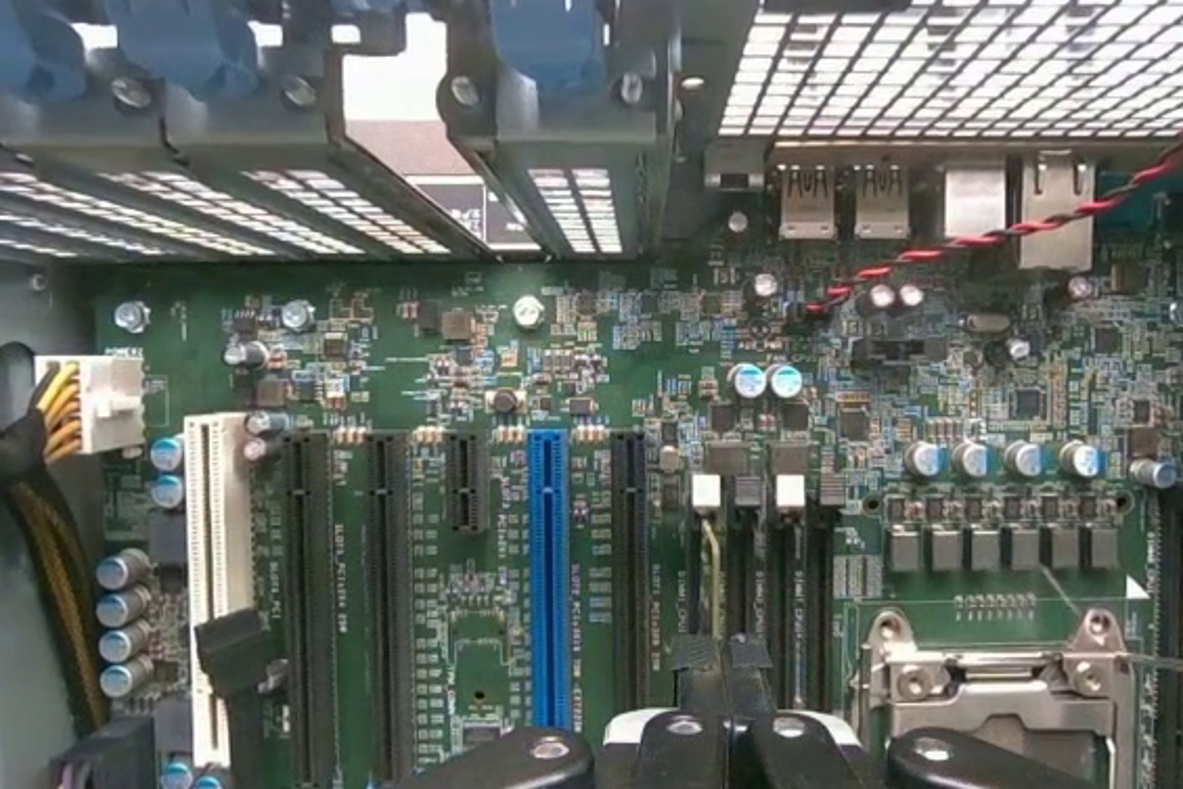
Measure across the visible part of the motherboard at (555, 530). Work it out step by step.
True size ~ 27.8 cm
Edge pixels: (109, 546), (1157, 510)
Size in the image = sqrt((1157 - 109)**2 + (546 - 510)**2) = 1049 px
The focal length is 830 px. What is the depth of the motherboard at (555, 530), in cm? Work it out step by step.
Distance = focal length * true size / size in the image = 830 * 27.8 / 1049 = 22.0 cm
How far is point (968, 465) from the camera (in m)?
0.210
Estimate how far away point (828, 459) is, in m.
0.217
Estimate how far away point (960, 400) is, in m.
0.217
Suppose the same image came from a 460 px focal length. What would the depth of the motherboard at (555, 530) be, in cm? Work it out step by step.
Distance = focal length * true size / size in the image = 460 * 27.8 / 1049 = 12.2 cm
